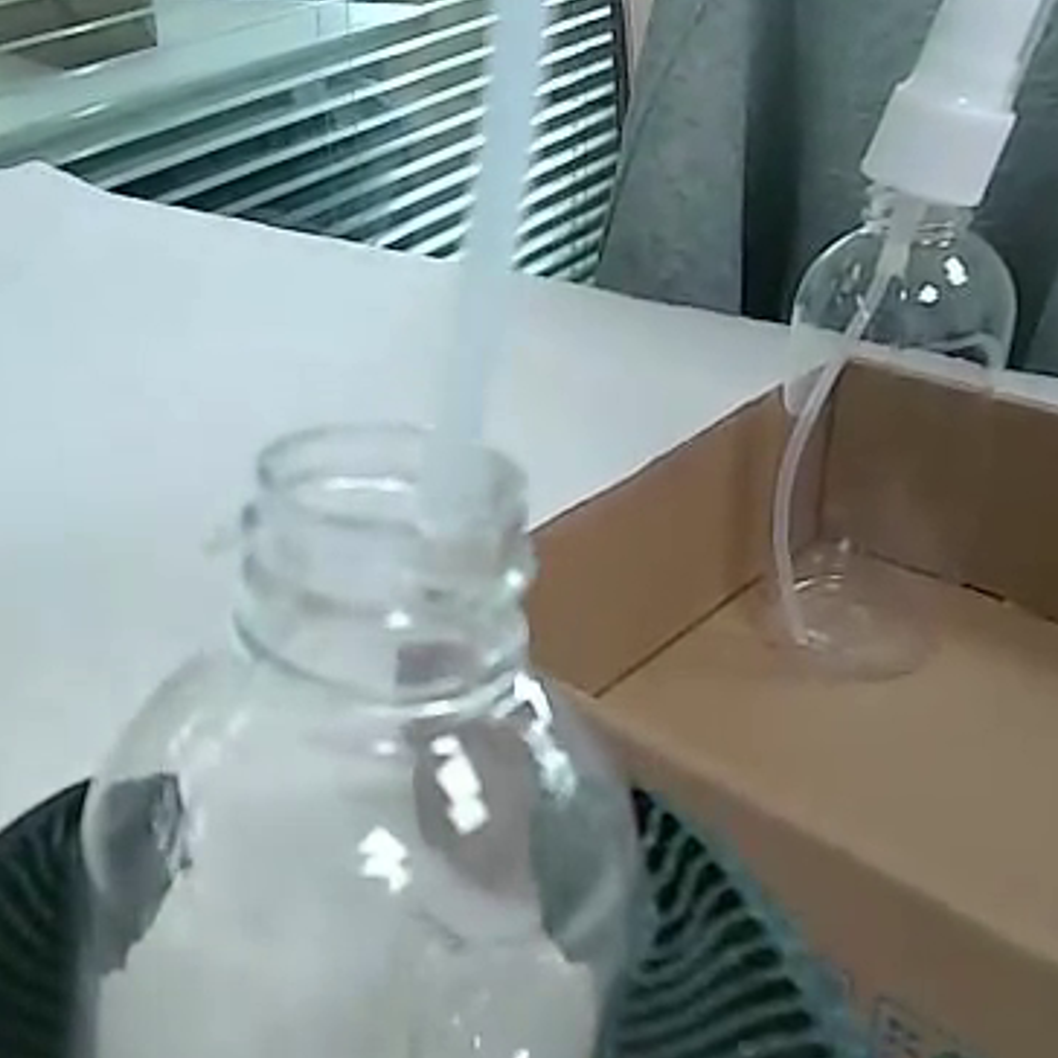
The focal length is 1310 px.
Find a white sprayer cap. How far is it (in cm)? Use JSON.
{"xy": [946, 126], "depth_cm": 24.8}
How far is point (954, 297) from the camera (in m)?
0.268
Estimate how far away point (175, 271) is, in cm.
58.4
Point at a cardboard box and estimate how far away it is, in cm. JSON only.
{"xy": [1018, 832], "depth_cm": 27.9}
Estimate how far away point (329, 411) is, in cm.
46.6
